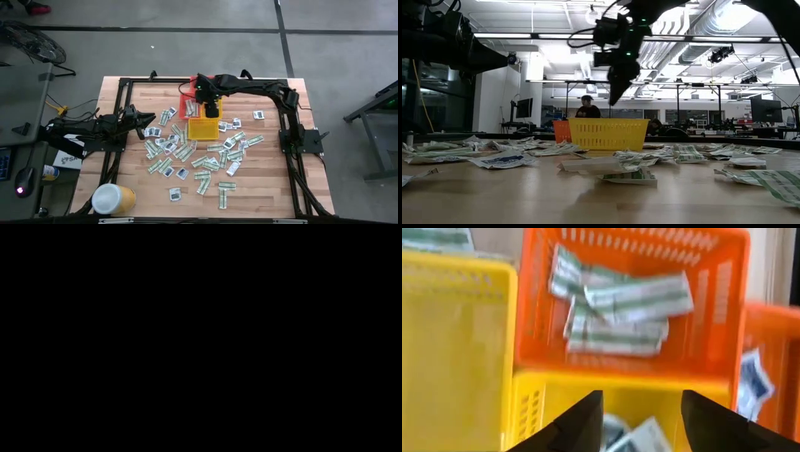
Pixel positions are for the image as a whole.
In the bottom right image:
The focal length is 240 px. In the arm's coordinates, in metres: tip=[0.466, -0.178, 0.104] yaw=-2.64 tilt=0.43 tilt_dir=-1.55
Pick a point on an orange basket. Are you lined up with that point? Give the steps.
Orange basket: pixel (719, 312)
Where the gripper would land: (622, 387)
Error right in the image ~ 0.080 m
Error up in the image ~ 0.055 m
Image right, in the arm's axes = (cos(yaw), sin(yaw)) = (cos(-2.64), sin(-2.64)) = (-0.877, -0.481)
Image up, in the arm's axes = (-sin(yaw), cos(yaw)) = (0.481, -0.877)
Move = error right * image right + error up * image up = 0.080 * (-0.877, -0.481) + 0.055 * (0.481, -0.877) = (-0.044, -0.087) m
New position = tip + move = (0.466, -0.178) + (-0.044, -0.087) = (0.422, -0.265) m
Distance to move = sqrt((-0.044)**2 + (-0.087)**2) = 0.097 m
Lined up (within 0.02 m)? 0.097 >= 0.02, so no
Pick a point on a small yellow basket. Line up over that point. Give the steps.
Small yellow basket: pixel (536, 413)
Where the gripper would land: (622, 387)
Error right in the image ~ -0.060 m
Error up in the image ~ -0.024 m
Image right, in the arm's axes = (cos(yaw), sin(yaw)) = (cos(-2.64), sin(-2.64)) = (-0.877, -0.481)
Image up, in the arm's axes = (-sin(yaw), cos(yaw)) = (0.481, -0.877)
Move = error right * image right + error up * image up = -0.060 * (-0.877, -0.481) + (-0.024) * (0.481, -0.877) = (0.041, 0.050) m
New position = tip + move = (0.466, -0.178) + (0.041, 0.050) = (0.507, -0.128) m
Distance to move = sqrt(0.041**2 + 0.050**2) = 0.065 m
Already lined up (within 0.02 m)? 0.065 >= 0.02, so no
